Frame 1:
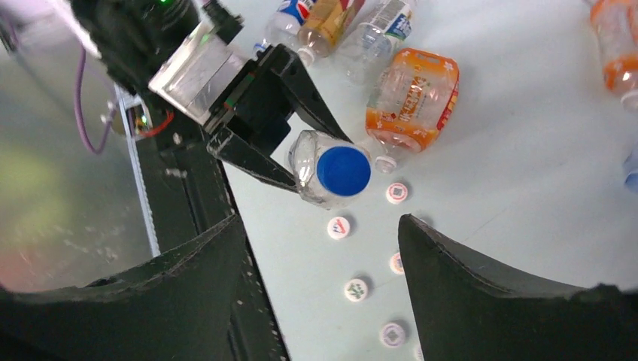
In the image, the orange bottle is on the right.
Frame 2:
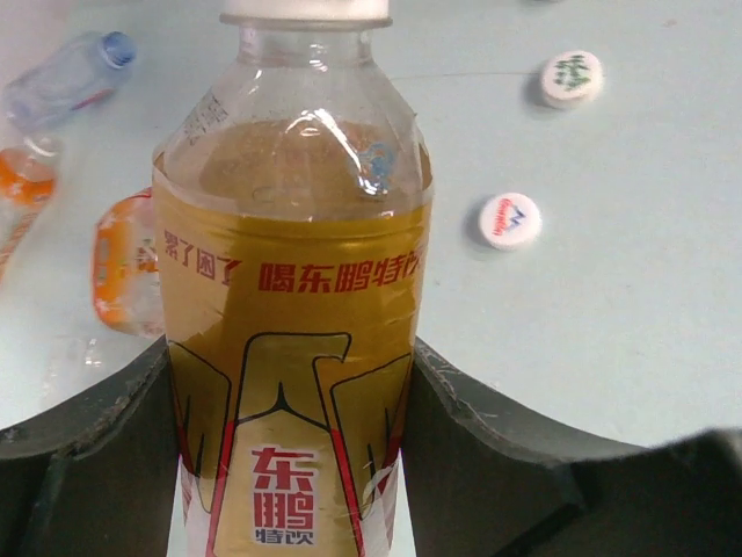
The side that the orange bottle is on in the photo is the left.
